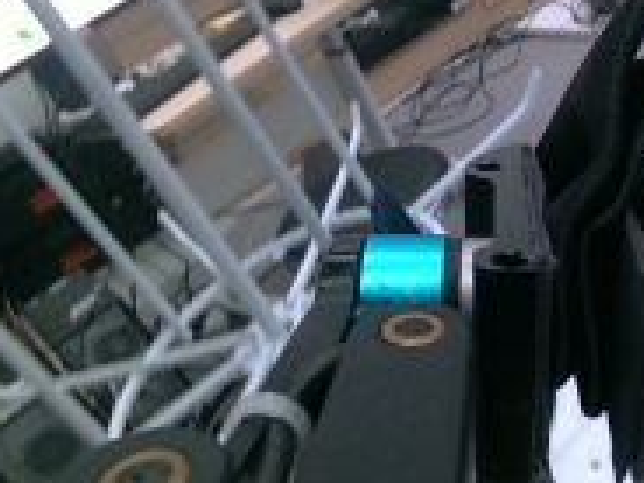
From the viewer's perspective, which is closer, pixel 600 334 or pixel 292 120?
pixel 600 334

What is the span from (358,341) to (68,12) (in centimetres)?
167.0

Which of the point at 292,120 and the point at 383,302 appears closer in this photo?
the point at 383,302

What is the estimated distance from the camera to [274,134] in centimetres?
202.7

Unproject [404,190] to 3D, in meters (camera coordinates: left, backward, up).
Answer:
(-0.135, -1.230, 0.083)

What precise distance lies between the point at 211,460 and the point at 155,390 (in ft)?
5.484

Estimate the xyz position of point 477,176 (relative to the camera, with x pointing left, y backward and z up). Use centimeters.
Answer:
(-2.3, -11.3, 1.0)

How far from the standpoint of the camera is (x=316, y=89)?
205.3 centimetres

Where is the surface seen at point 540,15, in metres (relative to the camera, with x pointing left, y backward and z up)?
(-0.840, -2.795, 0.876)

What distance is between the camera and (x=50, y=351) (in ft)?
5.400

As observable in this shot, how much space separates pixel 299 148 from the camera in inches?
81.33

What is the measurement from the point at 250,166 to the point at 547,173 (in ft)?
6.203

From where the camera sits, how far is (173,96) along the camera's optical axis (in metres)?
1.495

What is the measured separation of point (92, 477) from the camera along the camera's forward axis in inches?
2.44

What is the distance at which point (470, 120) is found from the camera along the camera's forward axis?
7.796ft

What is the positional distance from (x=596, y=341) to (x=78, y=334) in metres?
1.632

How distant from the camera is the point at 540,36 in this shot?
2.683m

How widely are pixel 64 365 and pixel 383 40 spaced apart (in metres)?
1.723

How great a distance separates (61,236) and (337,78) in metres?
1.200

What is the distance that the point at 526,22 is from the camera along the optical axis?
2813mm
